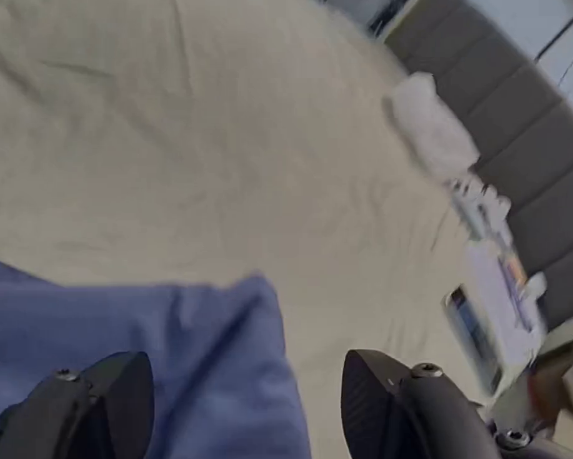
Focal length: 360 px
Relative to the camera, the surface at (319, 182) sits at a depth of 0.385 metres.
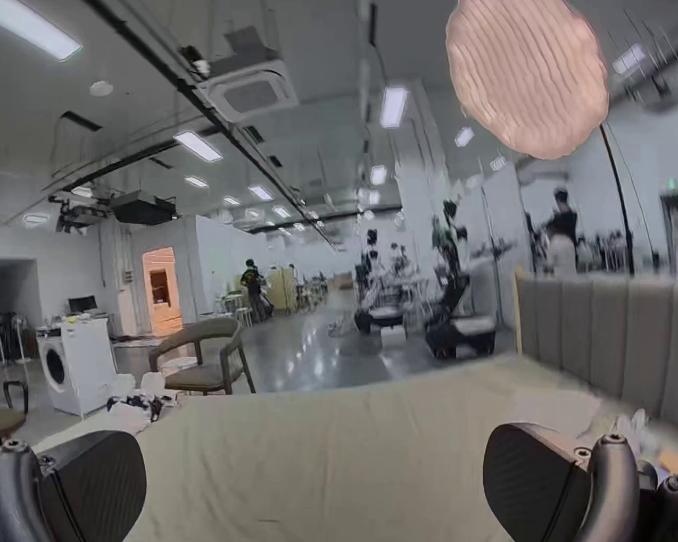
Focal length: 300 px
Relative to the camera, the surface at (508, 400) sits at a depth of 0.839 metres.
